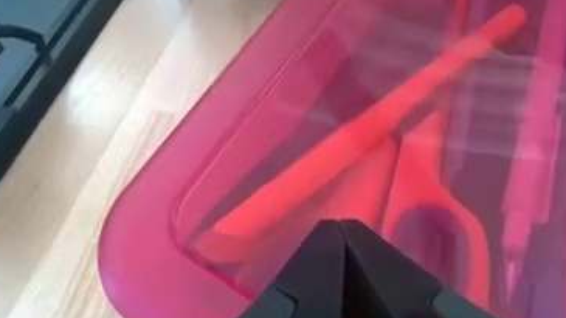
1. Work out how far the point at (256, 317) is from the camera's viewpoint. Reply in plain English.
Approximately 6.4 cm.
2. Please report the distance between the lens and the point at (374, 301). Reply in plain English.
7.4 cm or so.
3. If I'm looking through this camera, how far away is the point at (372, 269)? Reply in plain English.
7.9 cm or so.
